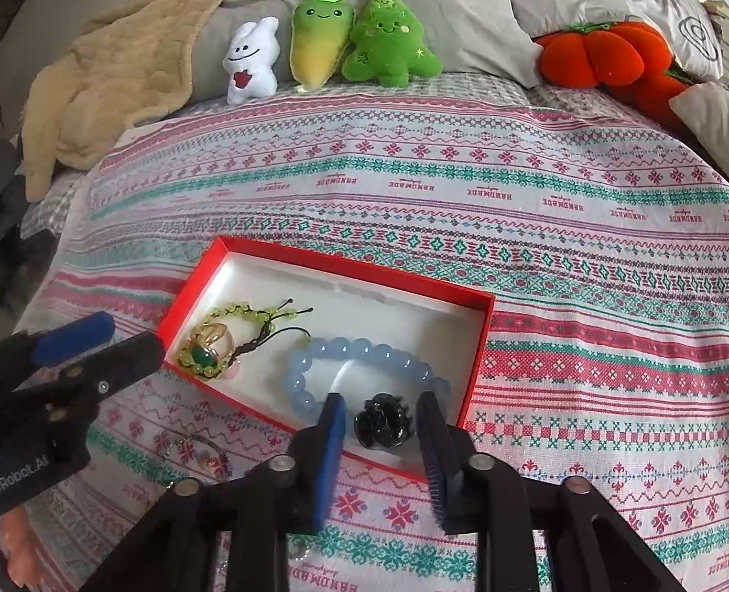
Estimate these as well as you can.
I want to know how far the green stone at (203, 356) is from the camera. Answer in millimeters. Roughly 162 millimeters from the viewpoint.
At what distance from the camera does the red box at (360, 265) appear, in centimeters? 17.4 centimeters or so.
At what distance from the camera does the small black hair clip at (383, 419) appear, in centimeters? The small black hair clip at (383, 419) sits about 11.7 centimeters away.
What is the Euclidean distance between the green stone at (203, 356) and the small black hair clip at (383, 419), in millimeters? Roughly 108 millimeters.
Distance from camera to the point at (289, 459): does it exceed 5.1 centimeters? Yes
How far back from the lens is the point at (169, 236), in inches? It's roughly 11.4 inches from the lens.
